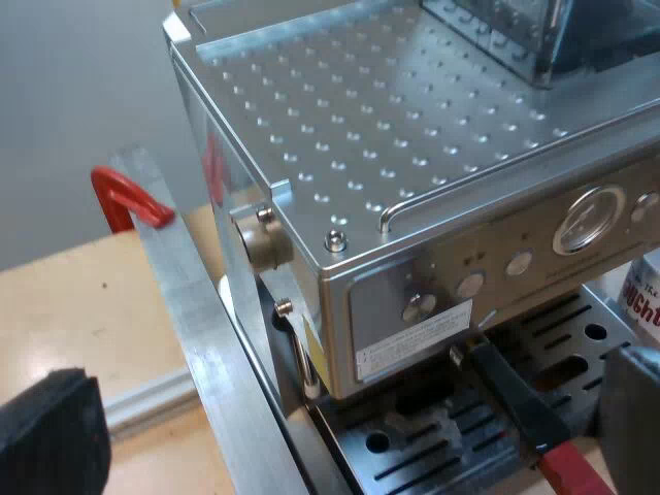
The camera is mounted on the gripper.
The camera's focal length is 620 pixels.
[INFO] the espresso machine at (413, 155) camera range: 31.1cm.
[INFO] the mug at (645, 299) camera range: 57.5cm.
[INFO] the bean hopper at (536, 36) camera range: 33.9cm.
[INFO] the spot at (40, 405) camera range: 9.8cm.
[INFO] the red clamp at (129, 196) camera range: 70.7cm.
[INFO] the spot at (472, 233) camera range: 28.8cm.
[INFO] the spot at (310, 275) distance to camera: 27.4cm.
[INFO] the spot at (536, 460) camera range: 34.2cm.
